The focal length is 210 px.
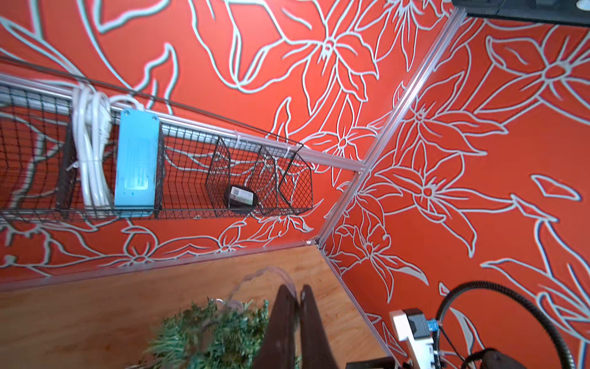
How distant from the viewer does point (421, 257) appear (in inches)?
26.99

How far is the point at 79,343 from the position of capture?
0.391 metres

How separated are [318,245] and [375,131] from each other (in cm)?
54.4

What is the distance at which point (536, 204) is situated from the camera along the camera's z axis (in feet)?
1.650

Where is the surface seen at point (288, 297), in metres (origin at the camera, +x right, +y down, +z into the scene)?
(-0.004, 0.045, 0.084)

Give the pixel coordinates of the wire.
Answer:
(261, 272)

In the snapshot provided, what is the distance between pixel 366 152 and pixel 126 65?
0.745 m

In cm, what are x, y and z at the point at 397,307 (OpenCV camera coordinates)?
(34.9, 42.7, 72.9)

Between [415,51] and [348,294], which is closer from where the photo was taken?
[415,51]

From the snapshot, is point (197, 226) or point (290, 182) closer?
point (197, 226)

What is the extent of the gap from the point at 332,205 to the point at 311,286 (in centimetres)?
32.3

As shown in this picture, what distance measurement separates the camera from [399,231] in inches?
29.31

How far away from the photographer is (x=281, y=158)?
23.66 inches

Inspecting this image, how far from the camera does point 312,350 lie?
0.205 feet

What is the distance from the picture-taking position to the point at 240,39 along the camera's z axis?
403mm

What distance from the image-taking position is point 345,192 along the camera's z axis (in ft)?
2.954

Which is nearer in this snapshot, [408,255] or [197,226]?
[197,226]

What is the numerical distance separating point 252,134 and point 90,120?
300 mm
